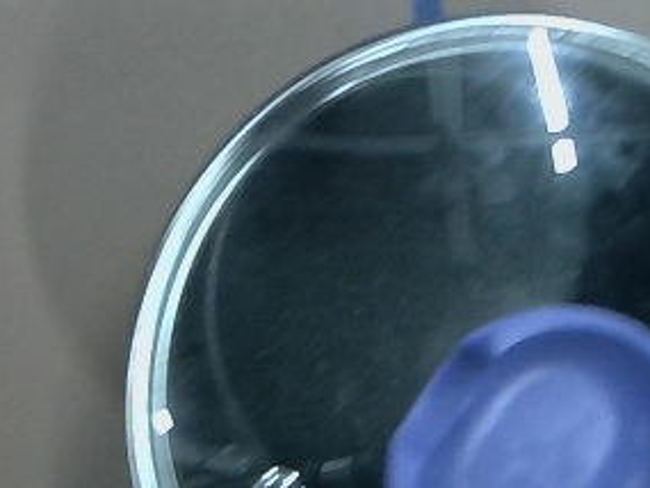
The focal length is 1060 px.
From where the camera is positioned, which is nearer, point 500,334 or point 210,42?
point 500,334

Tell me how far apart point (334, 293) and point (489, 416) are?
6.3cm

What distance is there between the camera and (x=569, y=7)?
12.92 inches

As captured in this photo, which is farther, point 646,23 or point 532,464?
point 646,23

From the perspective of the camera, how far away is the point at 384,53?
254mm

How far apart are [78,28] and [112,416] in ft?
0.40

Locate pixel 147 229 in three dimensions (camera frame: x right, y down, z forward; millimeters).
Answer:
(-55, -5, 332)

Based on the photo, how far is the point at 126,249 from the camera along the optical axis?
33.3cm

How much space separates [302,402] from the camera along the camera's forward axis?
0.27m

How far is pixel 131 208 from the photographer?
331mm

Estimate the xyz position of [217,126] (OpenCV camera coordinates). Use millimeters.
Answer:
(-33, -37, 329)

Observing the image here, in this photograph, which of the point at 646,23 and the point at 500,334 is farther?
the point at 646,23

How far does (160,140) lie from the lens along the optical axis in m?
0.33

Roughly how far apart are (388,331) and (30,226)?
127 mm

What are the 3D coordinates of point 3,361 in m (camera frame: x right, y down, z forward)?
(-0.100, 0.036, 0.337)

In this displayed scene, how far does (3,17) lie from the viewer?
12.61 inches

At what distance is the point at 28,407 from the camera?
0.34 m

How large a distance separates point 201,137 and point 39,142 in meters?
0.05

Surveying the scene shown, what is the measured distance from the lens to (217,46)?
0.33m

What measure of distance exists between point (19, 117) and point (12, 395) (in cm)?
8.7

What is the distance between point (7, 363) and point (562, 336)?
0.19m
